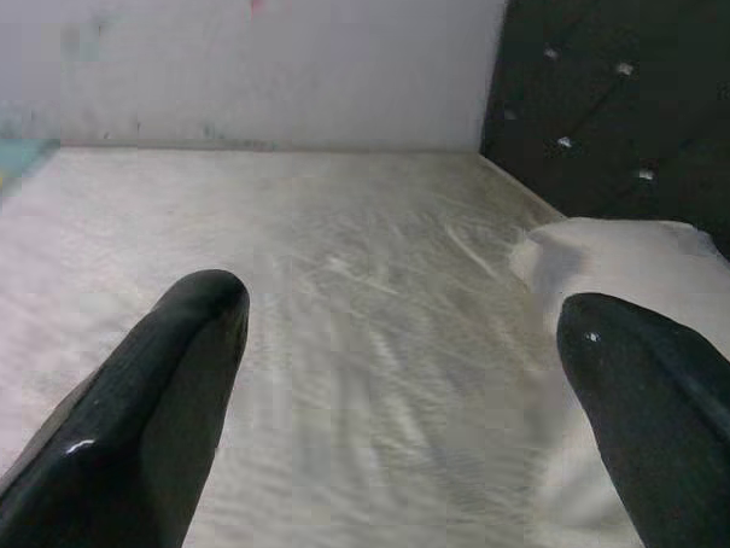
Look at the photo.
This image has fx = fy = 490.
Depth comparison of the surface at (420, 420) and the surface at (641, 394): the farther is the surface at (420, 420).
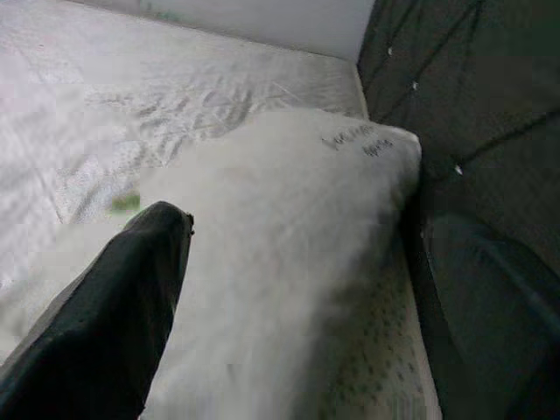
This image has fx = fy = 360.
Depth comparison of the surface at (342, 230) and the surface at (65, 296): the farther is the surface at (342, 230).
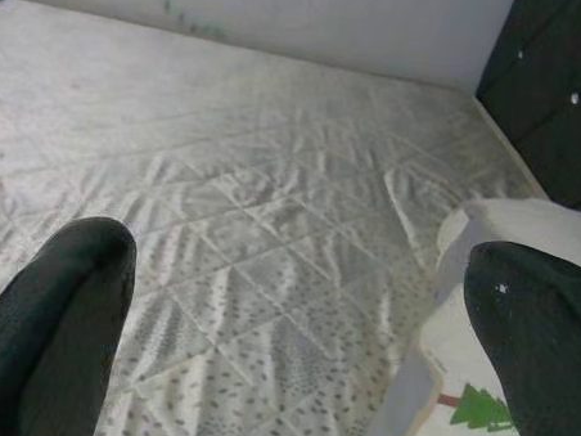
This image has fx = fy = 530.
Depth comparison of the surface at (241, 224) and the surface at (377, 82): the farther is the surface at (377, 82).
